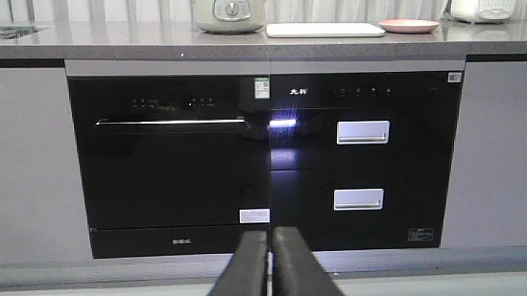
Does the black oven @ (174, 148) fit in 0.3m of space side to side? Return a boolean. false
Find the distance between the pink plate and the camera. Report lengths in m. 1.6
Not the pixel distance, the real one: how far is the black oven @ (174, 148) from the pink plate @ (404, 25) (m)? 0.9
